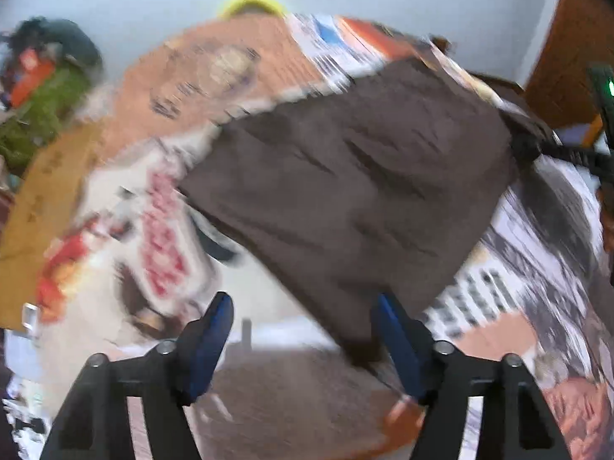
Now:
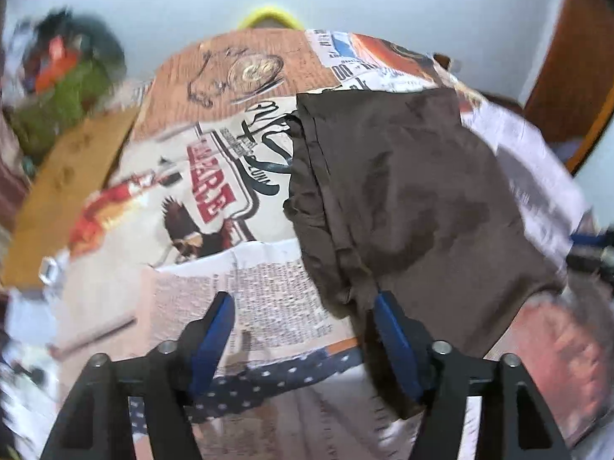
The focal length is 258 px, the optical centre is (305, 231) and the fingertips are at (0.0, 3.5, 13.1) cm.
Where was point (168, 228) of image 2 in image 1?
[122, 299]
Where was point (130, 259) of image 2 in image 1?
[91, 332]
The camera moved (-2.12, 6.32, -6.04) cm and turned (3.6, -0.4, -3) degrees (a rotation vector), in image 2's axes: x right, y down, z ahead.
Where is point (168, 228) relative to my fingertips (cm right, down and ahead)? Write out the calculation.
Match in image 1: (122, 299)
Lens distortion: too large to triangulate
Depth by eye ≈ 23.3 cm
Right of the camera ≈ -13.7 cm
Down from the camera ≈ -0.3 cm
Offset = (right, down, depth) − fingertips = (-13.7, -0.3, 23.3) − (0.0, 3.5, 13.1) = (-13.7, -3.8, 10.2) cm
If I closed now, would that point be between the fingertips? no
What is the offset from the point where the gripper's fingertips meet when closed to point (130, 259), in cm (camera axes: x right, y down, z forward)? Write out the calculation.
Match in image 1: (91, 332)
Lens distortion: too large to triangulate
Depth by eye ≈ 21.6 cm
Right of the camera ≈ -17.7 cm
Down from the camera ≈ 2.8 cm
Offset = (right, down, depth) − fingertips = (-17.7, 2.8, 21.6) − (0.0, 3.5, 13.1) = (-17.7, -0.7, 8.5) cm
If I closed now, would that point be between the fingertips? no
